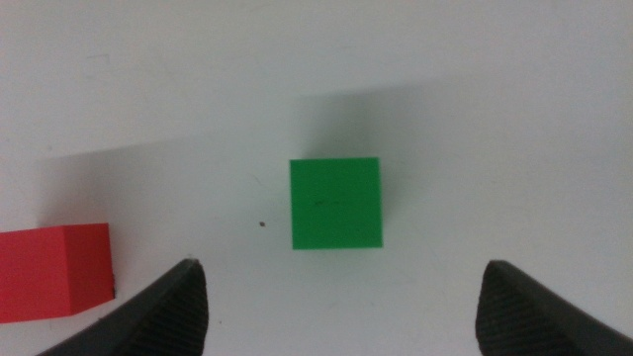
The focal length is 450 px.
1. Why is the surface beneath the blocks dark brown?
The surface beneath the blocks is not dark brown; it is a pale grey or white.
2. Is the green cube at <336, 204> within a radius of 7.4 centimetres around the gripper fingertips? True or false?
False
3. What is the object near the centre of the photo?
A green cube
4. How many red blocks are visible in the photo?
One red block
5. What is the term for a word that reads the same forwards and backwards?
A word that reads the same forwards and backwards is called a palindrome.
